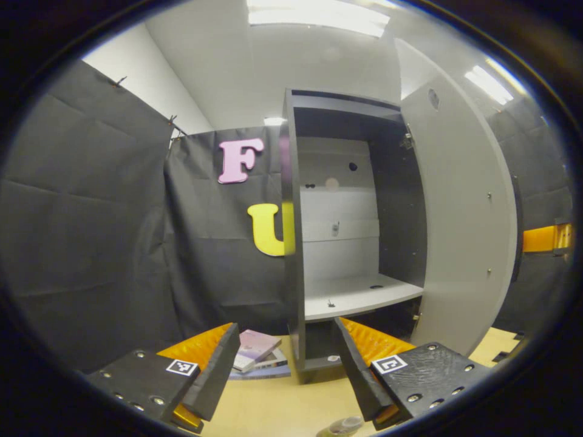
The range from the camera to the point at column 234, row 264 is 95.8cm.
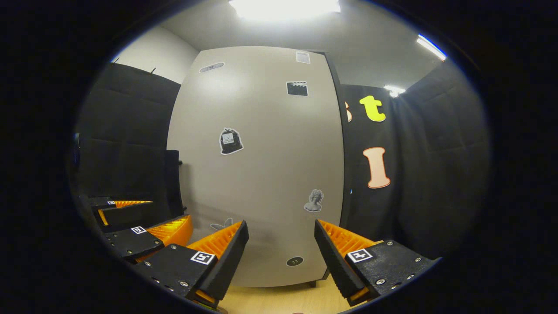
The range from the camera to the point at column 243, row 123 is 24.9cm.
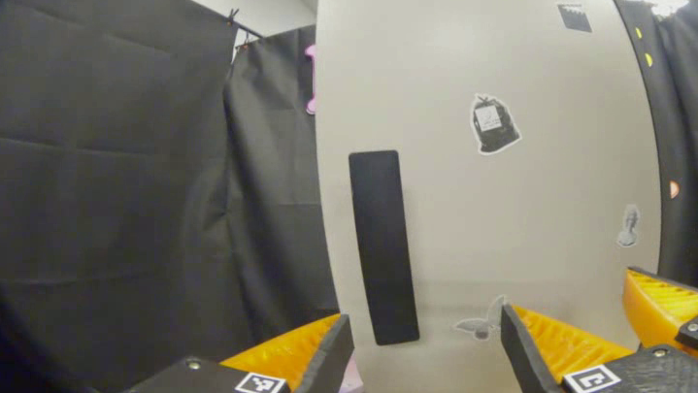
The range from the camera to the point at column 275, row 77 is 110.7cm.
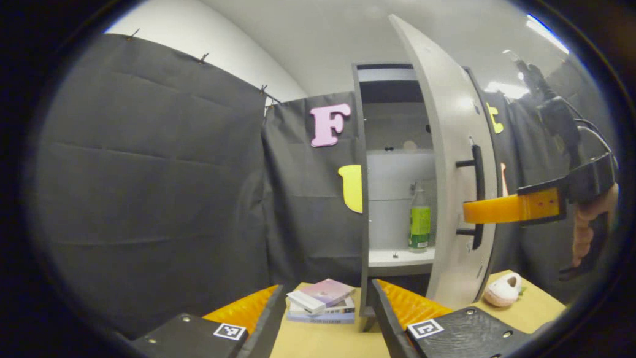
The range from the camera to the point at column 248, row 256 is 113.8cm.
